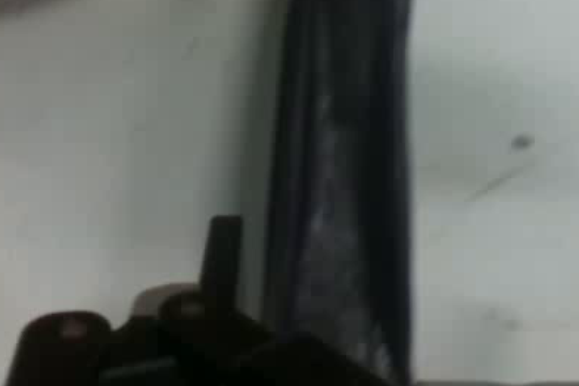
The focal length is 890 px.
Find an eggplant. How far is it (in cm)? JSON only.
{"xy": [338, 257], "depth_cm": 20.8}
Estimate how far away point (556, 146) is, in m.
0.25
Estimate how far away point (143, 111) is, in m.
0.25
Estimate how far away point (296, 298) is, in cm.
20.7
